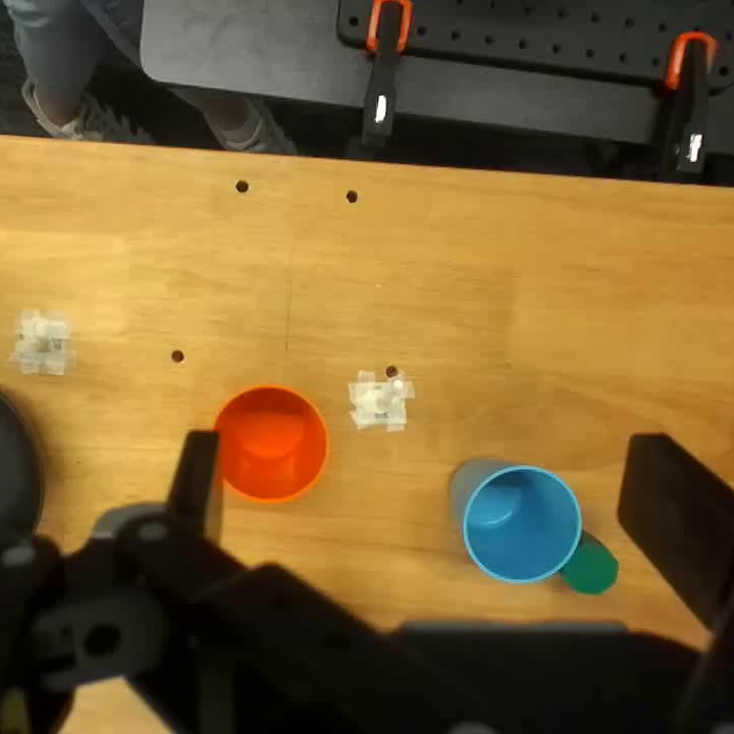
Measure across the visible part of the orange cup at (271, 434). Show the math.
Actual span: about 8.6 cm
Opposite edges: (263, 384), (282, 501)
Span in the image = sqrt((282 - 263)^2 + (501 - 384)^2) = 119 px
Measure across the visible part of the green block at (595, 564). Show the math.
Actual span: about 3.8 cm
Opposite edges: (578, 592), (606, 547)
Span in the image = sqrt((606 - 578)^2 + (592 - 547)^2) = 53 px
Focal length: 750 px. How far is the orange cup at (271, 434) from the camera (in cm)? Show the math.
Distance = focal length * actual span / span in the image = 750 * 8.6 / 119 = 54.2 cm
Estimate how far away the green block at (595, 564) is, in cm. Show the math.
Distance = focal length * actual span / span in the image = 750 * 3.8 / 53 = 53.8 cm
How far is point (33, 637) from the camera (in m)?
0.095
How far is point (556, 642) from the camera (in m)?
0.094
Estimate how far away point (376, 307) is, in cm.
55.4
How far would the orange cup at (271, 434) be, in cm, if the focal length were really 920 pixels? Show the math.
Distance = focal length * actual span / span in the image = 920 * 8.6 / 119 = 66.5 cm
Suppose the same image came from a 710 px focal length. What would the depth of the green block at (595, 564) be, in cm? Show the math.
Distance = focal length * actual span / span in the image = 710 * 3.8 / 53 = 50.9 cm
